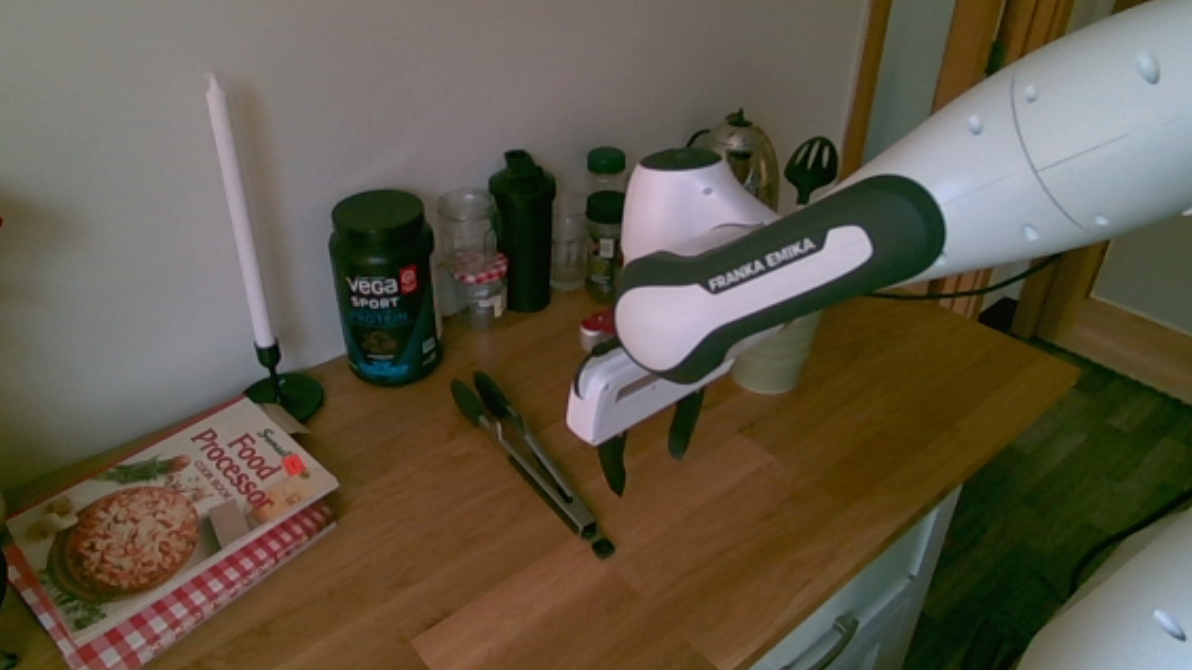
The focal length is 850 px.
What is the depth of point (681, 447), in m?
0.884
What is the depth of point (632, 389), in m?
0.773
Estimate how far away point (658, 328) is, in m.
0.600
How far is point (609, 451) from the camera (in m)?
0.817
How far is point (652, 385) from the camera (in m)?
0.786
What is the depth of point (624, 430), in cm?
80.0
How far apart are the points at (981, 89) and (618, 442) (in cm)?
45.3
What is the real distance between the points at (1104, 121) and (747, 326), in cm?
22.9
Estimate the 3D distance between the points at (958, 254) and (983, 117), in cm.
7.7
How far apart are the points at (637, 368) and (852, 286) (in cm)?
28.5
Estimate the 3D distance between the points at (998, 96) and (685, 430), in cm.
49.4
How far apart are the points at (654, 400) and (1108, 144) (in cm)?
45.9
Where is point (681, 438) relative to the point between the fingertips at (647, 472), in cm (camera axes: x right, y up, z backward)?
3.6, 3.4, -0.3
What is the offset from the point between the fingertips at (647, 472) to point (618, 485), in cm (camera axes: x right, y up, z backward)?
-3.5, -0.3, 4.0
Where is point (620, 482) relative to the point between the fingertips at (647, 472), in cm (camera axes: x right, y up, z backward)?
-3.3, 0.0, 4.4
